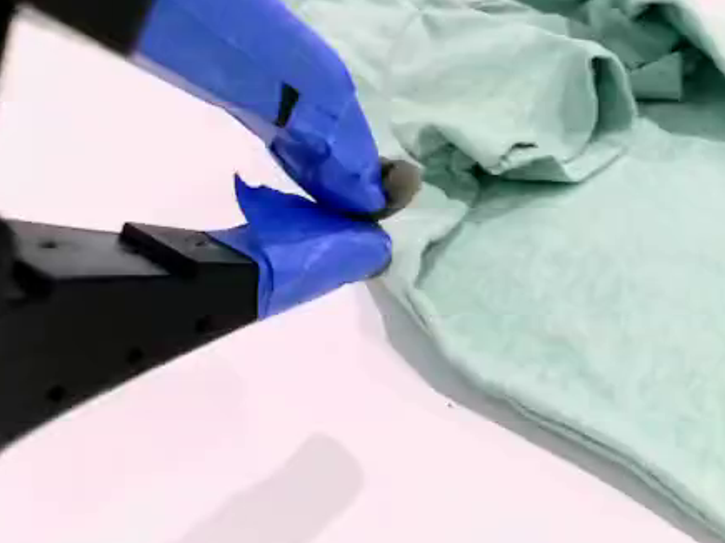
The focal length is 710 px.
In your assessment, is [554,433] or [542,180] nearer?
[554,433]

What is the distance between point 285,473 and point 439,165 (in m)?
0.10

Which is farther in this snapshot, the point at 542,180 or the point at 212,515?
the point at 542,180

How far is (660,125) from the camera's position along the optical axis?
0.22m

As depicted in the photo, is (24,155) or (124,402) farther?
(24,155)

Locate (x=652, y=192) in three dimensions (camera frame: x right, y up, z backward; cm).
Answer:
(8.3, 2.5, -19.6)

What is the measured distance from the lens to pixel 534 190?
201 millimetres

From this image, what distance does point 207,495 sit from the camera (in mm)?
148

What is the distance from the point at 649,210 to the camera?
0.19 meters

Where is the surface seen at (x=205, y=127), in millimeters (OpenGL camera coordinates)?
(-56, 58, -271)

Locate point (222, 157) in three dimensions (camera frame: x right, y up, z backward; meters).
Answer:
(-0.047, 0.043, -0.252)

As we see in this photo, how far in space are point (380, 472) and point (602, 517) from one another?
0.04 m

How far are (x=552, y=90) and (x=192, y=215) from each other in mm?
116

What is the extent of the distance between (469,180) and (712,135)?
8.1cm

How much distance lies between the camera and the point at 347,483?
0.473ft

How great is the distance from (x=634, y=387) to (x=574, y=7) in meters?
0.16

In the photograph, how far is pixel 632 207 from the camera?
192 mm

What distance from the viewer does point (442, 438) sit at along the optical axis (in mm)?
147

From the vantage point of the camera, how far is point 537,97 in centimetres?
20.8

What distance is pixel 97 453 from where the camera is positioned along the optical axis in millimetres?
160
